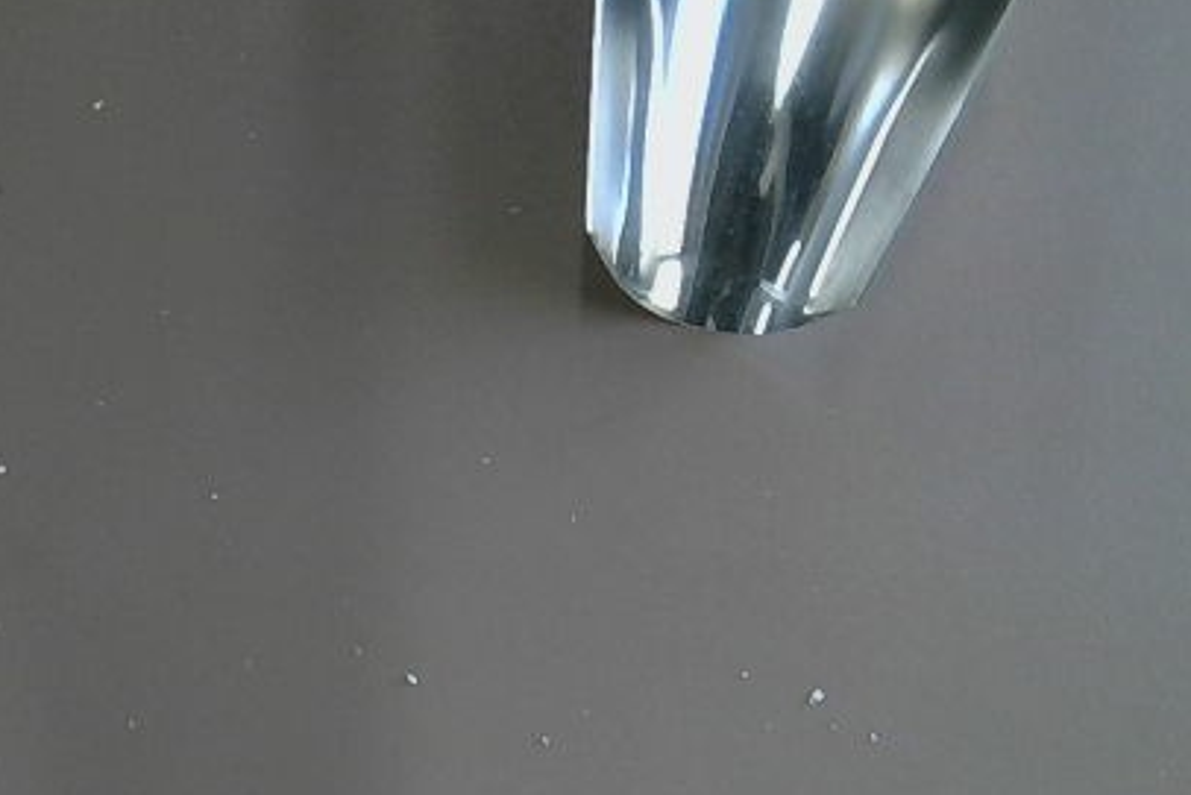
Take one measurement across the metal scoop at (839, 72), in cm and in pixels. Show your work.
True size: about 8.6 cm
Edges: (596, 61), (972, 79)
Size in the image = sqrt((972 - 596)^2 + (79 - 61)^2) = 376 px
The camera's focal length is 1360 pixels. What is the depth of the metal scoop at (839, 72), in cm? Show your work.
Depth = focal length * true size / size in the image = 1360 * 8.6 / 376 = 31.1 cm
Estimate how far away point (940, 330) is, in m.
0.34
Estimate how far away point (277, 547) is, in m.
0.34
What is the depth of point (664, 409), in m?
0.34
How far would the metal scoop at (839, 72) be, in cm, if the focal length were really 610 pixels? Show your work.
Depth = focal length * true size / size in the image = 610 * 8.6 / 376 = 14.0 cm
